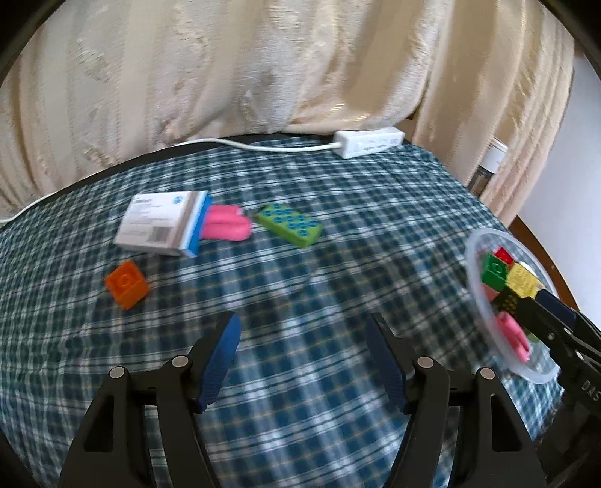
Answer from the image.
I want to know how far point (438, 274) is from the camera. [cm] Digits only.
23
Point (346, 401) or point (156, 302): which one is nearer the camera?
point (346, 401)
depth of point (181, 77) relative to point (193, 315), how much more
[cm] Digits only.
8
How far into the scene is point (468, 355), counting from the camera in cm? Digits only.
16
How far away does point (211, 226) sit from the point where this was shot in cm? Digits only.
21
